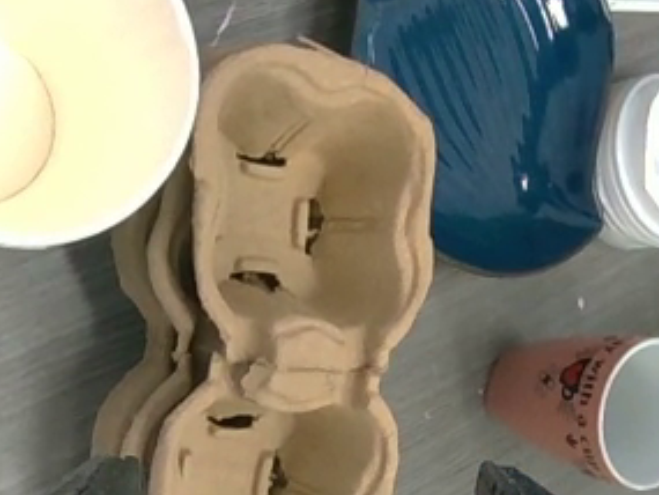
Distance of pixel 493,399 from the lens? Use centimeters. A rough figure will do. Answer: I'd say 45 centimeters.
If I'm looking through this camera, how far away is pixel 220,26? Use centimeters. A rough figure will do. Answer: I'd say 39 centimeters.
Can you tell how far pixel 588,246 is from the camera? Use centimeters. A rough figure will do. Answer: 50 centimeters.
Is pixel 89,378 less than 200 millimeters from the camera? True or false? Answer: False.
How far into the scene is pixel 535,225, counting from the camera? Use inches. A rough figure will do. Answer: 17 inches.
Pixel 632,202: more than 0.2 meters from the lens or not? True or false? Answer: True.
